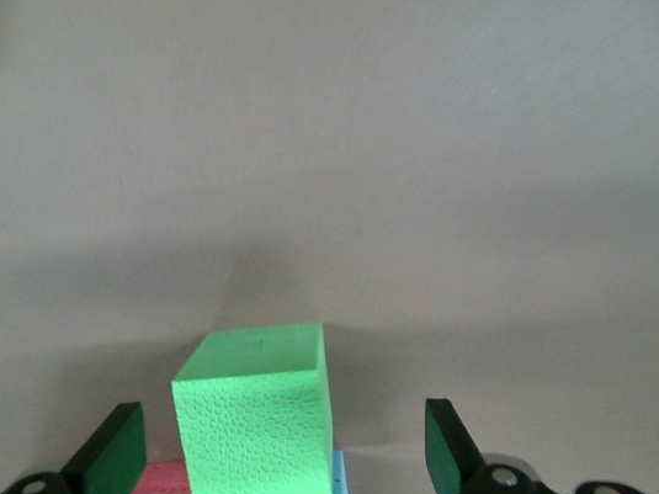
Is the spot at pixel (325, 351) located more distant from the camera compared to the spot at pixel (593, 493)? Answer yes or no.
Yes
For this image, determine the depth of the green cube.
18.2 centimetres
